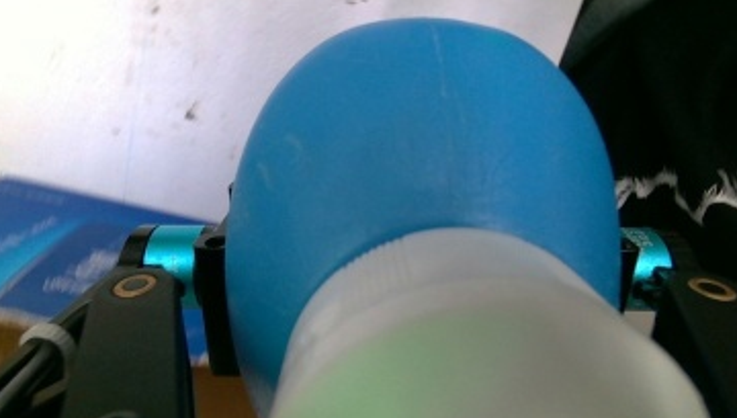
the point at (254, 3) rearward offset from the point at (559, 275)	238 mm
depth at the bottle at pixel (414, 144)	82 mm
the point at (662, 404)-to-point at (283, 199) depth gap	32 mm
